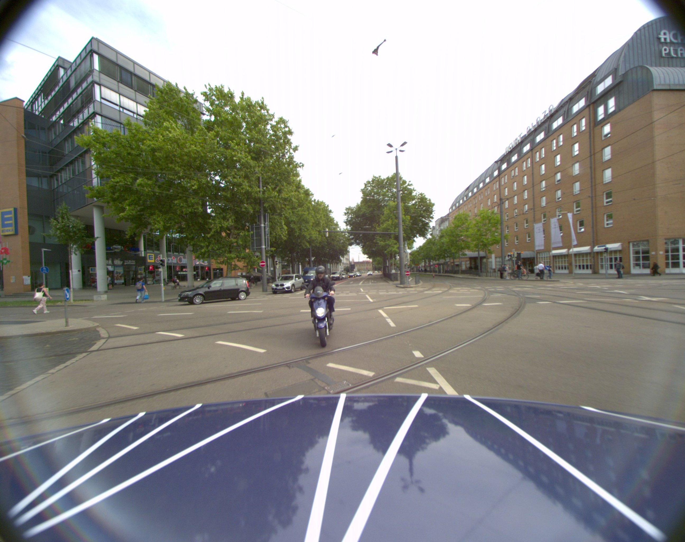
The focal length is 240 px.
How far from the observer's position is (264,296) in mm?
20739

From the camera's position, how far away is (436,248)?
56.8 m

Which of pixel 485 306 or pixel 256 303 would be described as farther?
pixel 256 303

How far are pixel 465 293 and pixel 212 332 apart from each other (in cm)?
1428

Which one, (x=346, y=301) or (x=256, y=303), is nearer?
(x=346, y=301)

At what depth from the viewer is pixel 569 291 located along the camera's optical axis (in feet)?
47.2

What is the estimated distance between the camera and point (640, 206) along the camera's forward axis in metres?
26.5

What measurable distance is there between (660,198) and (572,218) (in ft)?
22.0

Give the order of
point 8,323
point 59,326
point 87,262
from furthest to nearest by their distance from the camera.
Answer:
point 87,262 > point 8,323 > point 59,326

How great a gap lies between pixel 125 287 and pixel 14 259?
1050 centimetres

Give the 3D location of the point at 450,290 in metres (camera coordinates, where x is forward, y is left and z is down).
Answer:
(18.39, -8.13, 1.25)

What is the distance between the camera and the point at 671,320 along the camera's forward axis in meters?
6.77

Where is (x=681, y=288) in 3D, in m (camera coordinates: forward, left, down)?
(13.69, -19.24, 0.86)

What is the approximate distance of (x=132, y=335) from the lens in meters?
7.24

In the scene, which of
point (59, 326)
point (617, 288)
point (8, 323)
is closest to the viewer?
point (59, 326)

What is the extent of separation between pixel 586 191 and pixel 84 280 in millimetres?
67842

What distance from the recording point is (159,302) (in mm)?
18126

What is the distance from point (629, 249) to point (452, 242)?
71.2 feet

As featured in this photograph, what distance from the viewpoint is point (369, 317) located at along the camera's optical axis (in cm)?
881

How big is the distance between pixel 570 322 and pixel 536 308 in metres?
2.59

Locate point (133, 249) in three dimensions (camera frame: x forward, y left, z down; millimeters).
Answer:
(38031, 33284, -3731)

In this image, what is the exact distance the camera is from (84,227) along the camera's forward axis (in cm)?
1853

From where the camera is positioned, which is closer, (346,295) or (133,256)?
(346,295)
